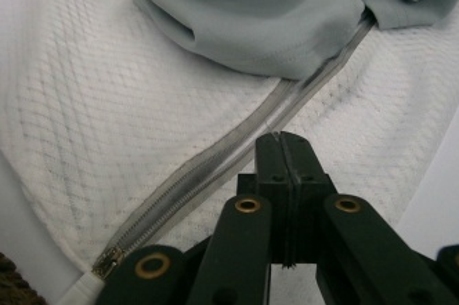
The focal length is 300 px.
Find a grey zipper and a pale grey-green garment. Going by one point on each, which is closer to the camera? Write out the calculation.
Grey zipper: pixel (205, 171), depth: about 13.7 cm
Pale grey-green garment: pixel (270, 29), depth: about 16.2 cm
Compare the depths: 13.7 < 16.2
Answer: grey zipper
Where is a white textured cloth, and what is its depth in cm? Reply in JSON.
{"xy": [100, 105], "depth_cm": 15.5}
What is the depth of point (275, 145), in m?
0.10
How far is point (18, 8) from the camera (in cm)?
20.0
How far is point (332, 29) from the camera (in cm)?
17.0
